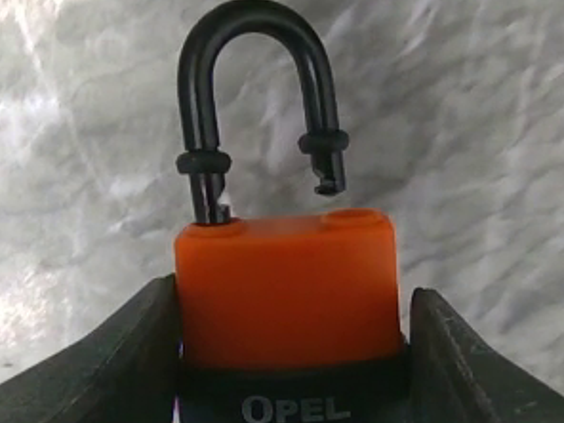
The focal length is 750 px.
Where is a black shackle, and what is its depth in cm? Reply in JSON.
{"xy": [235, 18], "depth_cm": 13.7}
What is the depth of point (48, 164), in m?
0.188
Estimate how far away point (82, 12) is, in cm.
18.1
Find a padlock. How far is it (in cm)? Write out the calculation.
Location: (294, 349)
Edges: (189, 225), (389, 219)
Apparent size = √((389 − 189)² + (225 − 219)²) = 200 px
True size ≈ 3.8 cm
Distance from the camera = focal length × true size ÷ apparent size = 750 × 3.8 ÷ 200 = 14.2 cm
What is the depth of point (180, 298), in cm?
13.7
